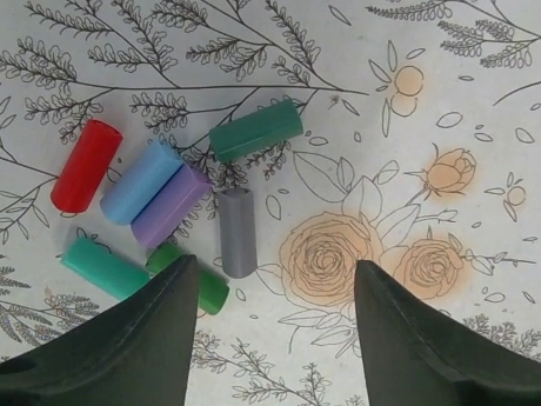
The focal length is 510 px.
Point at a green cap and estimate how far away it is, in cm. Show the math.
Pixel: (272, 124)
Endpoints: (211, 148), (298, 114)
Span in pixels = sqrt((298 - 211)^2 + (148 - 114)^2) = 93 px
Real span ≈ 3.1 cm
Distance = focal length * real span / span in pixels = 510 * 3.1 / 93 = 17.0 cm
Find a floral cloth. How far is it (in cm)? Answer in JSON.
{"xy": [525, 62], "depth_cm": 17.9}
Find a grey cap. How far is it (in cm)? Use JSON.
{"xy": [238, 230], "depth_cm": 17.6}
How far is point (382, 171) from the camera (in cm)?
18.5
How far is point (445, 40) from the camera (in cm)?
17.3
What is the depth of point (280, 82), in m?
0.171
